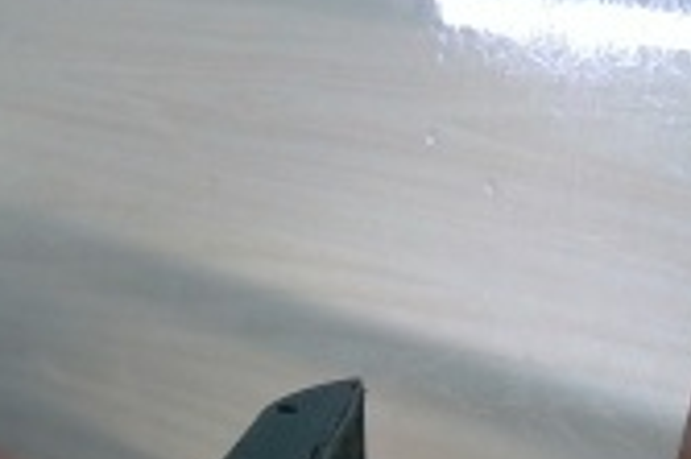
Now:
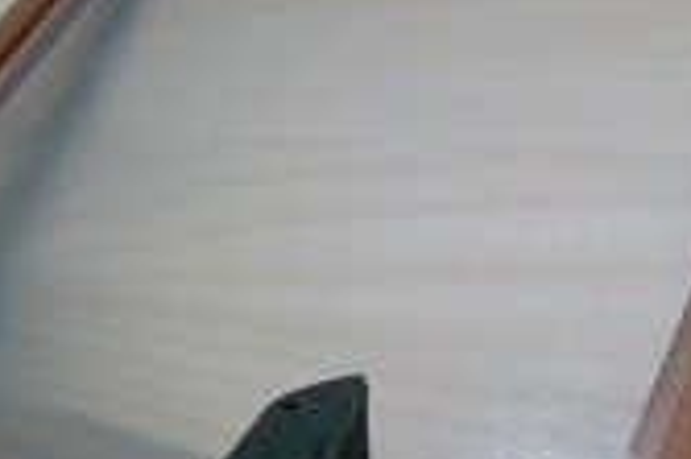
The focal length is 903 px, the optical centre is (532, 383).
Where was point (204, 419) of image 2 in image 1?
out of view
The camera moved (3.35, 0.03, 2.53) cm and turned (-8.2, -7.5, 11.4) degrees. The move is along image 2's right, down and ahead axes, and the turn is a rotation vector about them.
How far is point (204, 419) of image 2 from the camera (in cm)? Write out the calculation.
Match in image 1: out of view, so can't triangulate
Depth by eye ≈ 19.1 cm
